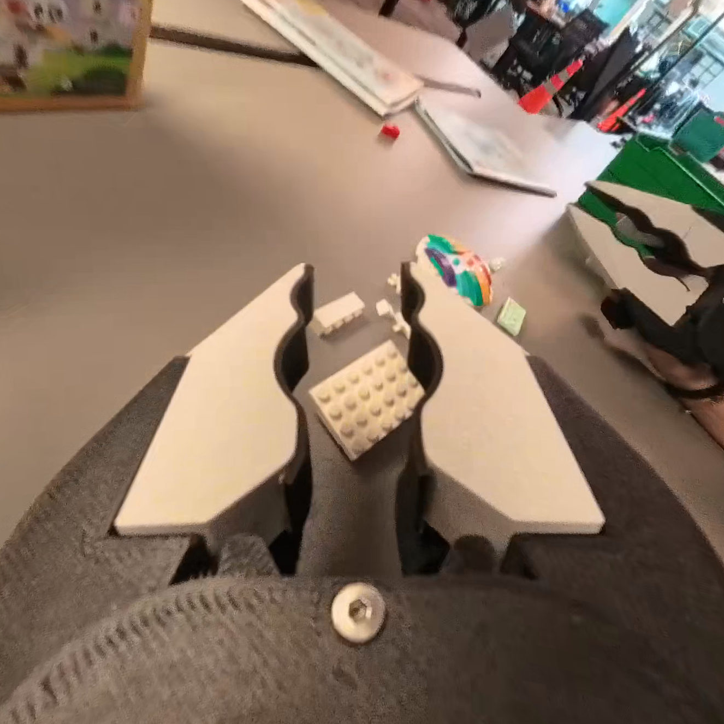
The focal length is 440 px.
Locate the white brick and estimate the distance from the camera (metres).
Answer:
(338,313), 0.213 metres

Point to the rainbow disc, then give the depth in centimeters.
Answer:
(454,268), 28.3 centimeters

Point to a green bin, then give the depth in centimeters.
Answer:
[645, 171], 49.1 centimeters

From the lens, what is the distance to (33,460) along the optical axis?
5.15 inches

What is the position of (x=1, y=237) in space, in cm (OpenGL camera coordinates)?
(-13.2, 4.7, -15.7)

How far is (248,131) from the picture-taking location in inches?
10.63

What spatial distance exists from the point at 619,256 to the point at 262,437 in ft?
0.93

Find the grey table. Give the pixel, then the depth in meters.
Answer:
(66, 271), 0.163 meters

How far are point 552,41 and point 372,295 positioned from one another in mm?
5343

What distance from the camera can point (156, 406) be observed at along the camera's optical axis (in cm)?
8.3

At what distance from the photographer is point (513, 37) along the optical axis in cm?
396.7

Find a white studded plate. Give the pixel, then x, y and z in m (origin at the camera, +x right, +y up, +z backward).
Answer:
(369, 398), at (0.003, -0.013, -0.189)

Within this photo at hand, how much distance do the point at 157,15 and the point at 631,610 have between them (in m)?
0.41

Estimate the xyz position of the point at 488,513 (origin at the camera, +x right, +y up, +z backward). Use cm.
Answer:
(1.9, -2.1, -6.8)

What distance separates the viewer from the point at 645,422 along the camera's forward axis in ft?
1.06

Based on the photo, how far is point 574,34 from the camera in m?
4.01

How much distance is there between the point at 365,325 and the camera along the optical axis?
0.756 ft

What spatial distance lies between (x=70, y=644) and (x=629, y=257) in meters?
0.32

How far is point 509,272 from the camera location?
1.140 ft
